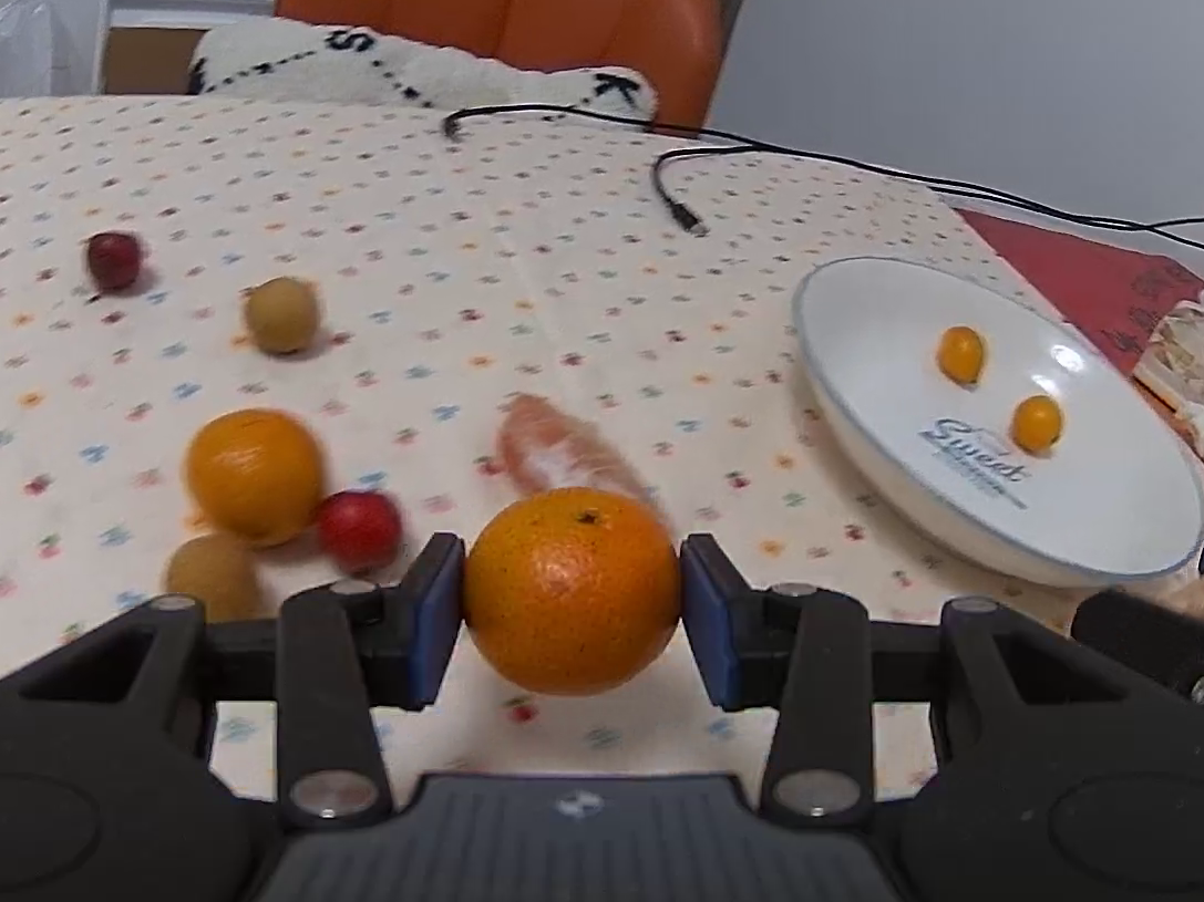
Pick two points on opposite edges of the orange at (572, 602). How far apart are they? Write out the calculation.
Real size ~ 3.8 cm
Endpoints: (572, 486), (572, 696)
Apparent size = 696 - 486 = 210 px
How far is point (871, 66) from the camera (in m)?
1.344
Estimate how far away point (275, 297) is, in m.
0.267
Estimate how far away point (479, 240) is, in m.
0.376
